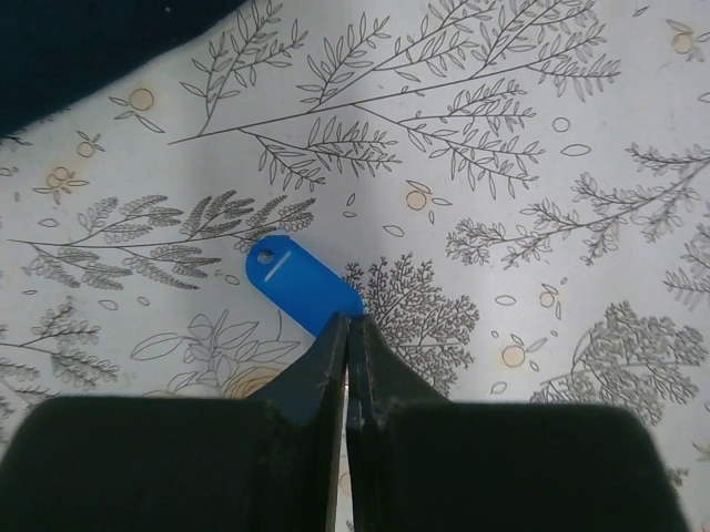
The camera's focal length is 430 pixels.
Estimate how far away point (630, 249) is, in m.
0.167
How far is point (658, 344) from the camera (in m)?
0.171
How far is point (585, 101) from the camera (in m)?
0.161
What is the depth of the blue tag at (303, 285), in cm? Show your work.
Physical span ≈ 2.1 cm
Opposite edges: (283, 309), (321, 264)
Span in pixels = sqrt((321 - 283)^2 + (309 - 264)^2) = 59 px
Distance from the camera = focal length * physical span / span in pixels = 430 * 2.1 / 59 = 15.3 cm
